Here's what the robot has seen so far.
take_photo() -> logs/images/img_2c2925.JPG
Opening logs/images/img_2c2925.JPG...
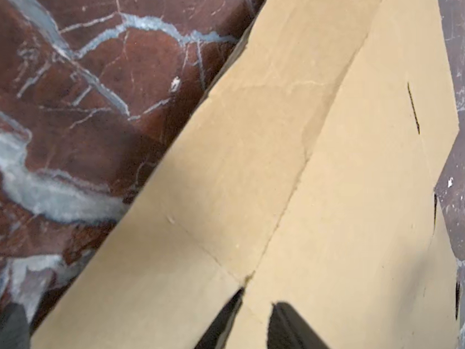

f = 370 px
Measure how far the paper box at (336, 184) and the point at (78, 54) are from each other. Close to 0.146 metres.
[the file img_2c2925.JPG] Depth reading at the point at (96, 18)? Approximately 0.096 metres.
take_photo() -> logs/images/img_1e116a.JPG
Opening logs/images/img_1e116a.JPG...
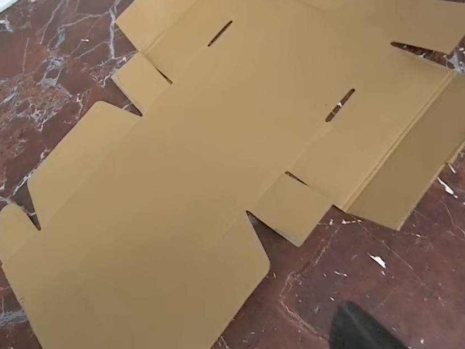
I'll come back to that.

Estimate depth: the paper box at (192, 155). 0.370 metres from the camera.
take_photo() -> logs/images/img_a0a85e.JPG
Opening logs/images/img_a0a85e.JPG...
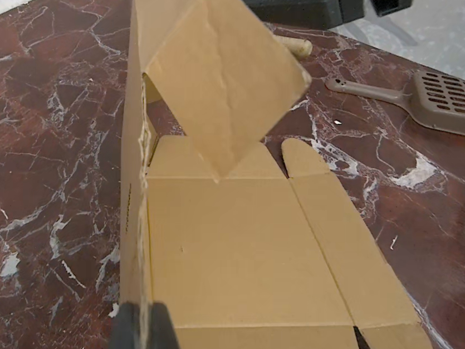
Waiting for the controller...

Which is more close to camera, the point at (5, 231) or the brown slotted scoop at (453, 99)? Going with the point at (5, 231).
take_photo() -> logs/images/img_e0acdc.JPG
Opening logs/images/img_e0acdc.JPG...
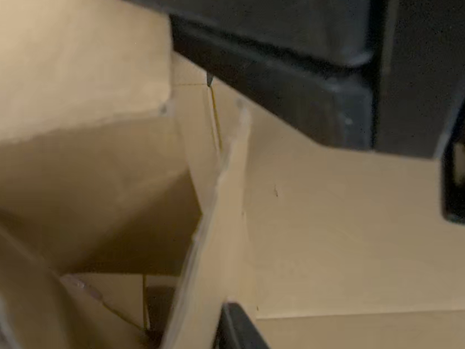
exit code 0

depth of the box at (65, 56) Estimated at 0.062 metres.
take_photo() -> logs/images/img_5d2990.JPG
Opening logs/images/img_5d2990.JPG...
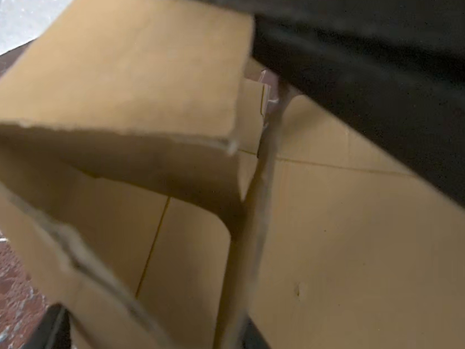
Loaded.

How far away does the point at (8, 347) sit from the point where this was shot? 0.201 metres, roughly.
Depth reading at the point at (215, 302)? 0.186 metres from the camera.
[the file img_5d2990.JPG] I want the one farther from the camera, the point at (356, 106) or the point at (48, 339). The farther one is the point at (48, 339).
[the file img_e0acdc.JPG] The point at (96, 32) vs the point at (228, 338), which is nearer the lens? The point at (96, 32) is nearer the lens.
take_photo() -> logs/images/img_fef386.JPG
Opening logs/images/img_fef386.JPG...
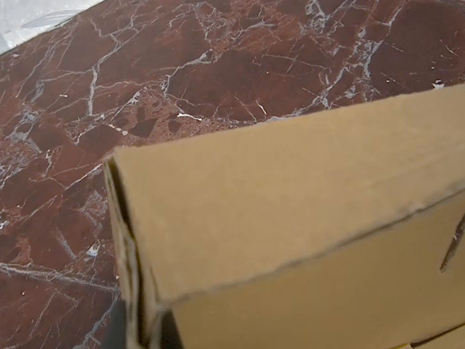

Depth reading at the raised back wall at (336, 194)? Maybe 0.090 metres.
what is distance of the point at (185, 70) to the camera Close to 0.422 metres.
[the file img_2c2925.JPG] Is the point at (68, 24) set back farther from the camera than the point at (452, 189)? no
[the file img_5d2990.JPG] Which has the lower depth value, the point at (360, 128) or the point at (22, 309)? Should be the point at (360, 128).
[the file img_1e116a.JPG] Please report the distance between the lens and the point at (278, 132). Somewhere near 0.366 metres.
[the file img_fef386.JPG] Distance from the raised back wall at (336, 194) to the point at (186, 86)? Roughly 0.341 metres in a straight line.
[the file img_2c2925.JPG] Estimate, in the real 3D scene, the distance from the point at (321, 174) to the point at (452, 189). My estimate is 0.280 metres.
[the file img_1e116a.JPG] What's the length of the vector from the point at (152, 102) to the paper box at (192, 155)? About 0.076 metres apart.
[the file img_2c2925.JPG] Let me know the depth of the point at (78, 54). It's about 0.093 metres away.
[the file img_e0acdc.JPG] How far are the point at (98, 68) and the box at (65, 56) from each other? Somewhere around 0.009 metres.
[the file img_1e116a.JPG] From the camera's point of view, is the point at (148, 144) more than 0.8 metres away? no
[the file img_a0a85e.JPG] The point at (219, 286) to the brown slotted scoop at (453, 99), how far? Around 0.392 metres.
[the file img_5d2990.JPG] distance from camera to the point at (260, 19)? 0.060 metres, roughly.
